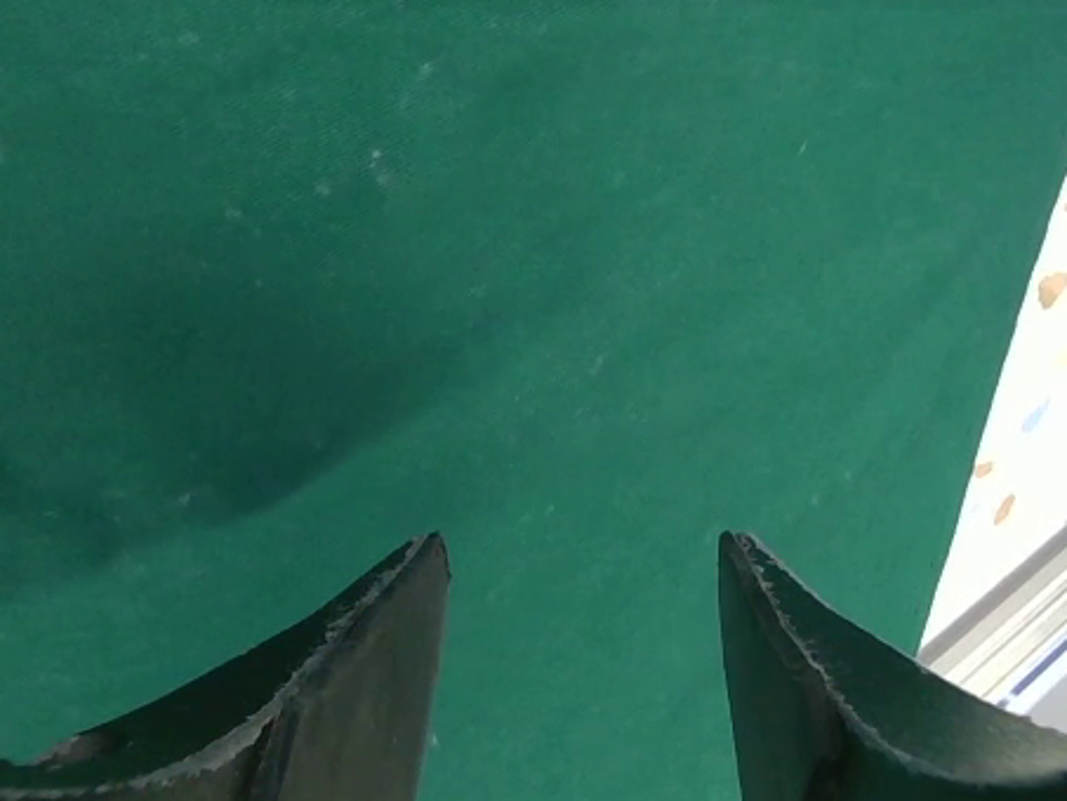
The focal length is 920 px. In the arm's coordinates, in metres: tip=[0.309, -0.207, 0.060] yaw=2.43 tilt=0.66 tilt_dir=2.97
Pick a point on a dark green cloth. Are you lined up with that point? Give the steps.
Dark green cloth: pixel (354, 184)
Where the gripper would land if lowered vertically: (463, 420)
Error right in the picture ≈ -0.015 m
Error up in the picture ≈ 0.050 m
Picture right, in the arm's axes = (cos(yaw), sin(yaw)) = (cos(2.43), sin(2.43)) = (-0.757, 0.653)
Picture up, in the arm's axes = (-sin(yaw), cos(yaw)) = (-0.653, -0.757)
Move = error right × picture right + error up × picture up = -0.015 × (-0.757, 0.653) + 0.050 × (-0.653, -0.757) = (-0.021, -0.048) m
New position = tip + move = (0.309, -0.207) + (-0.021, -0.048) = (0.288, -0.255) m
Length of the move = √((-0.021)² + (-0.048)²) = 0.052 m
Lined up (within 0.02 m)? 0.052 ≥ 0.02, so no
